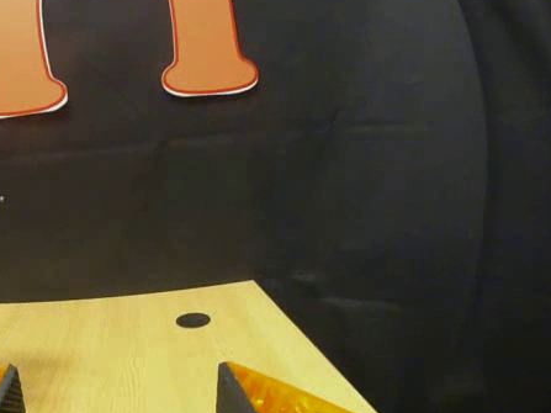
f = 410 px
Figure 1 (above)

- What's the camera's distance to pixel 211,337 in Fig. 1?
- 50.8cm
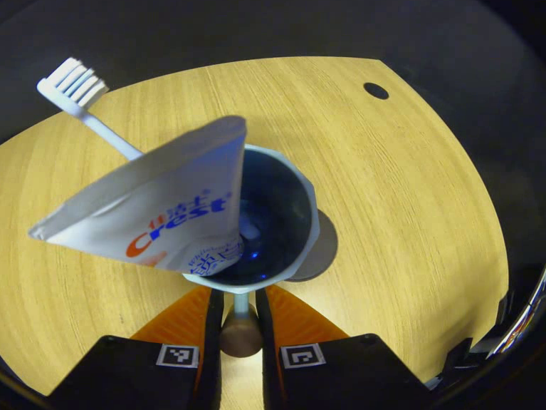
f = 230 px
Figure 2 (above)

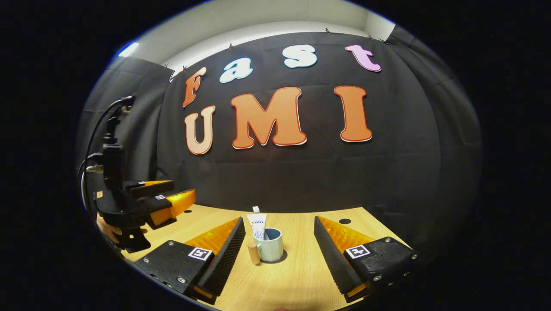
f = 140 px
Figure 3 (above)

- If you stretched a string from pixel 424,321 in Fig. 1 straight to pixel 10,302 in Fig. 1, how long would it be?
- 84.1cm
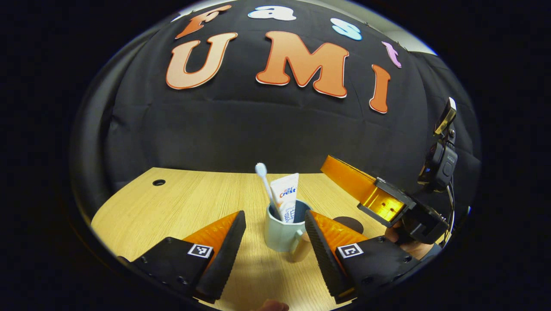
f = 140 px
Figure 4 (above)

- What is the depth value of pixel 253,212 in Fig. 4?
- 36.4cm
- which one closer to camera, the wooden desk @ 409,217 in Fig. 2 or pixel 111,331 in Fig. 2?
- pixel 111,331 in Fig. 2
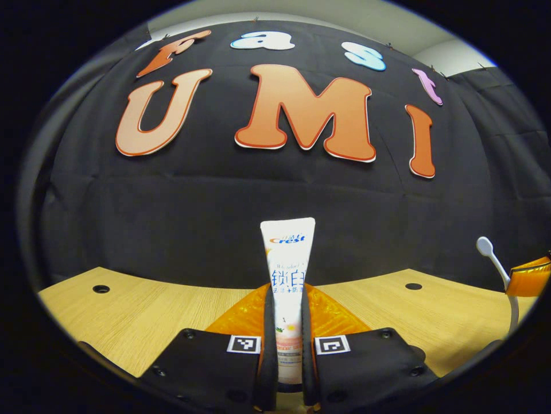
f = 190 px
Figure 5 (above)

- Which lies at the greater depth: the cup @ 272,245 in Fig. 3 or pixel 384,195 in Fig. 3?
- pixel 384,195 in Fig. 3
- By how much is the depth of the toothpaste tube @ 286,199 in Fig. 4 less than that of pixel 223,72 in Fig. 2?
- 15.3cm
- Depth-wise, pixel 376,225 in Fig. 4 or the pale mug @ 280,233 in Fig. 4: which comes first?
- the pale mug @ 280,233 in Fig. 4
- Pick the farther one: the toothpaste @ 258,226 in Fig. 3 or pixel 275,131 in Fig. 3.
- pixel 275,131 in Fig. 3
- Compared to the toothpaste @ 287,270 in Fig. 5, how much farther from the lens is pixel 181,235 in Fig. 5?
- 30.9cm
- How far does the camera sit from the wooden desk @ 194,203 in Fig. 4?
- 35.7cm
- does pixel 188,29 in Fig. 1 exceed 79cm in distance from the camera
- no
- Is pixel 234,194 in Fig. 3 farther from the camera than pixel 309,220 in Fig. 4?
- yes
